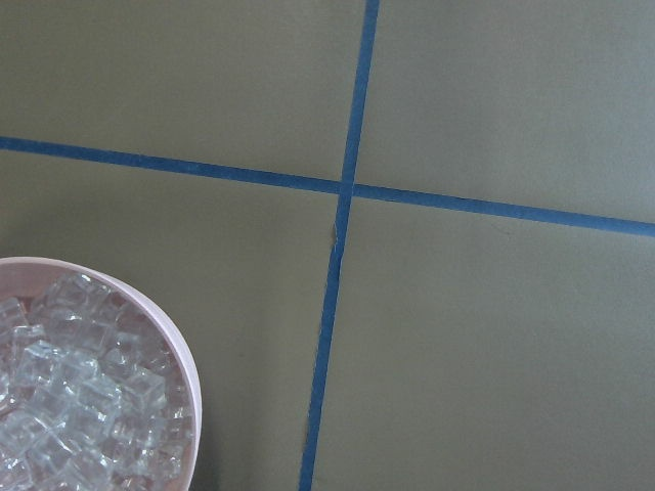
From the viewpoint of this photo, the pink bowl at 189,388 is 27.2 centimeters away.
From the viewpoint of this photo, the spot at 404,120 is 36.9 centimeters away.
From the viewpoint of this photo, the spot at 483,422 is 36.7 centimeters away.
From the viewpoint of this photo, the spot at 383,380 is 36.7 centimeters away.
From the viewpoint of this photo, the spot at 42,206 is 37.0 centimeters away.
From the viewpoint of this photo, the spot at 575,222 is 36.8 centimeters away.
